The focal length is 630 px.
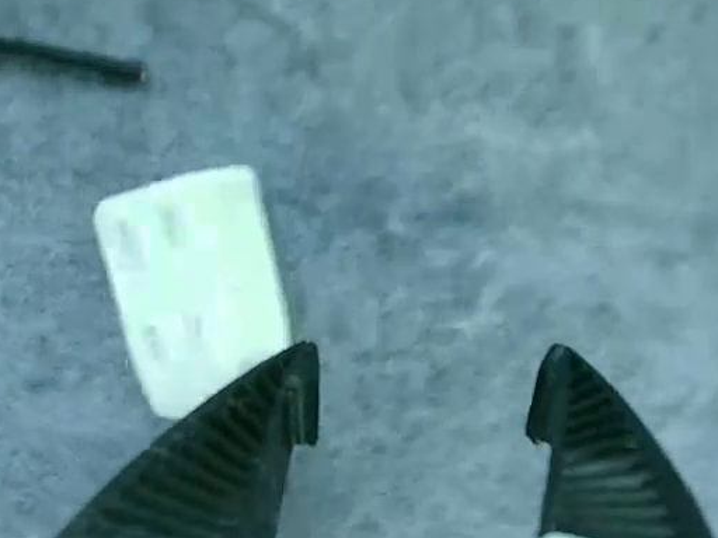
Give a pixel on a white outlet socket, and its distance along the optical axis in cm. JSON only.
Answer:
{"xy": [191, 285], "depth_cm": 14.5}

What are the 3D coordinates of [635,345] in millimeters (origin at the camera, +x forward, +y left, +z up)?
(138, -60, -17)

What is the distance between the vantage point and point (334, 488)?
0.155 metres

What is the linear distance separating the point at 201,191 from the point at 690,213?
0.104 m

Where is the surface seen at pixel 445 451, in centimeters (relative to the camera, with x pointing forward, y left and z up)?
(14.9, -2.0, -4.3)

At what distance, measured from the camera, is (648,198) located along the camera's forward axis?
0.427ft

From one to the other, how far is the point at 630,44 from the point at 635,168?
0.025 meters

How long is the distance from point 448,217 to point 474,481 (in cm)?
6.3

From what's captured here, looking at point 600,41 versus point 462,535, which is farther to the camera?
point 462,535

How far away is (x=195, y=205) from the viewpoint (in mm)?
141

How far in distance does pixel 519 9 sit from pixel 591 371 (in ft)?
0.236

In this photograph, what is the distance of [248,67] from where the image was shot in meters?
0.133

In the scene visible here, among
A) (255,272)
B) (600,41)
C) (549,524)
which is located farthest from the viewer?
(255,272)

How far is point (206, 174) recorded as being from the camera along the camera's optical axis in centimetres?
13.9

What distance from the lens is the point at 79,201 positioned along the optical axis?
145 mm

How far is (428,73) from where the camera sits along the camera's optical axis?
0.422 feet

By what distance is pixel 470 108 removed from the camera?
12.9 centimetres

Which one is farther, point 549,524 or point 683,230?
point 683,230
